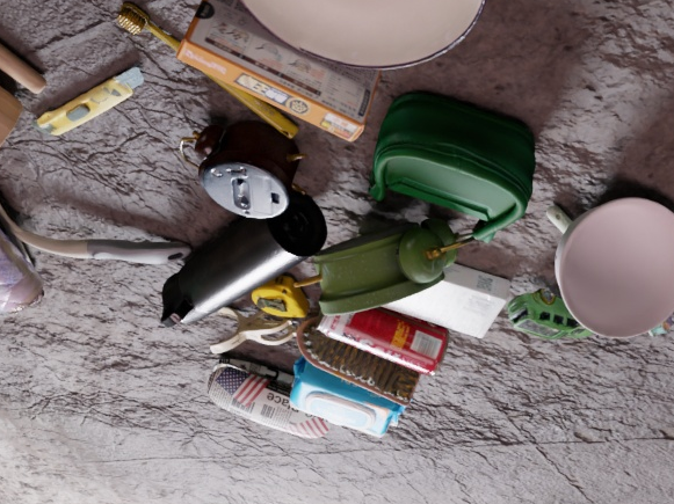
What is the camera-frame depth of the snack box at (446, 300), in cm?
106.3
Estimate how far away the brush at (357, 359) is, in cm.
118.3
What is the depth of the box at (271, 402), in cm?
132.0
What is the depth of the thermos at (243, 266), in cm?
109.0
